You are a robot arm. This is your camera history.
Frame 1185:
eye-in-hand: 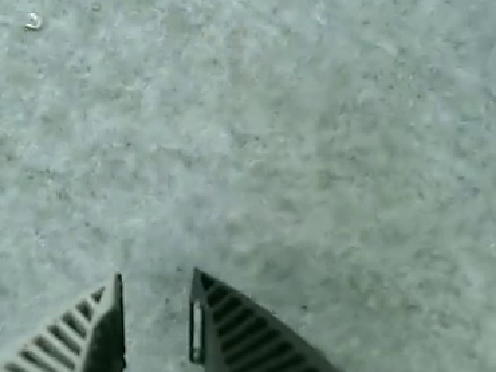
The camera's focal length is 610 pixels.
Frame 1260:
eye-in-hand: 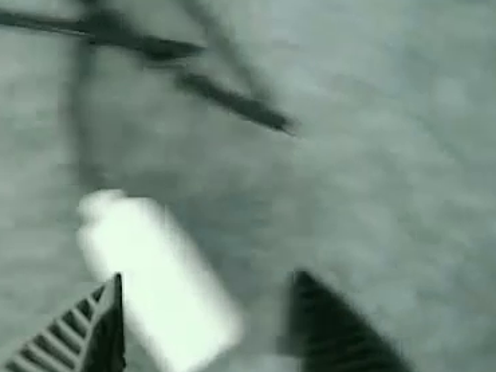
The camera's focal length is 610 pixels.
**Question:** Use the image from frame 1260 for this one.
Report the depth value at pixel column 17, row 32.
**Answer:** About 15.1 cm.

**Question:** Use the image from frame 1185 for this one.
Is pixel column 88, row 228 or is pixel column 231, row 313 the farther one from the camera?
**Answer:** Pixel column 88, row 228 lies farther out.

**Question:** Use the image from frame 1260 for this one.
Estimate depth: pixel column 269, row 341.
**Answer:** Depth: 17.0 cm.

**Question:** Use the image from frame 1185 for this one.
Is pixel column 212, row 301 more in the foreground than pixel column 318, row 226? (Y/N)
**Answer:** Y

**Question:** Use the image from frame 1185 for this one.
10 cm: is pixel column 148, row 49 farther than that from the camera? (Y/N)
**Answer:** Y

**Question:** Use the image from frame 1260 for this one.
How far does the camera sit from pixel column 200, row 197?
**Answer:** I'd estimate 16.3 cm.

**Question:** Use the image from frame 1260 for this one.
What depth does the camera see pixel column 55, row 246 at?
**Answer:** About 15.7 cm from the camera.

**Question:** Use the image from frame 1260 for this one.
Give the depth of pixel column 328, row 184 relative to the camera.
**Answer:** Estimated at 17.0 cm.

